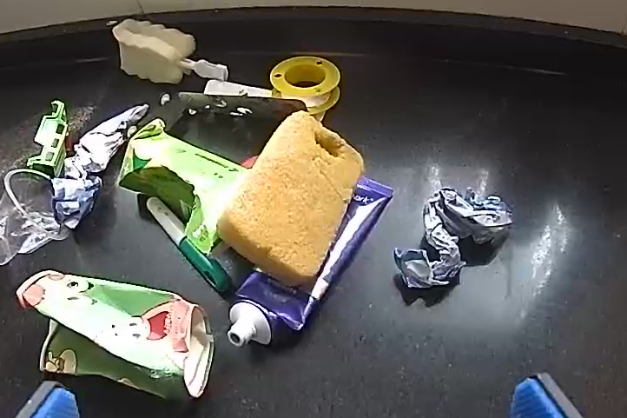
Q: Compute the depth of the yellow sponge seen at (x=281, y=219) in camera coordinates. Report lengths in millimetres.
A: approximately 307 millimetres
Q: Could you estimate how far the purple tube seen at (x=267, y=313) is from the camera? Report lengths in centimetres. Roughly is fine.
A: approximately 31 centimetres
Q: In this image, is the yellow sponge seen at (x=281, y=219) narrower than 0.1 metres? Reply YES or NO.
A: YES
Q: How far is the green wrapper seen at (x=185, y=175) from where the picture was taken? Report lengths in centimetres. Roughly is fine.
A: approximately 34 centimetres
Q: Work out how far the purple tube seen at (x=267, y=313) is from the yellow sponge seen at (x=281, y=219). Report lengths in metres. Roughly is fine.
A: approximately 0.06 metres
